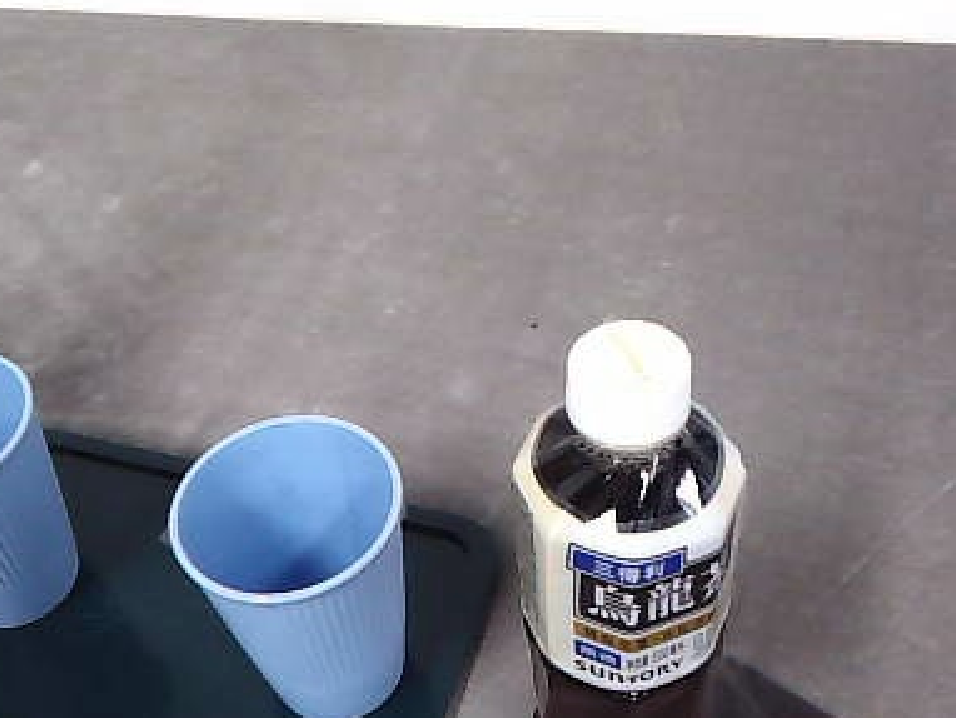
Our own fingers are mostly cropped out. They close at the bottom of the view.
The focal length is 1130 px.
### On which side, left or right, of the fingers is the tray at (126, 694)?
left

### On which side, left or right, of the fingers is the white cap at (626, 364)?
right

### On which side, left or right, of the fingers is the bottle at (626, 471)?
right

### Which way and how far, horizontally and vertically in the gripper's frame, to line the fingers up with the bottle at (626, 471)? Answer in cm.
7.2 cm right, then 4.3 cm down

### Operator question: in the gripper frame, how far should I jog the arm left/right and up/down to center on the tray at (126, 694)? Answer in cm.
9.1 cm left, then 20.2 cm down

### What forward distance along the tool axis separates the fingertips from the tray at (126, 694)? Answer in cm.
29.5 cm

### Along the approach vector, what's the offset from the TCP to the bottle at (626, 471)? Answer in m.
0.161 m

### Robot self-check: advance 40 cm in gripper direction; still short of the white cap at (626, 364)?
no

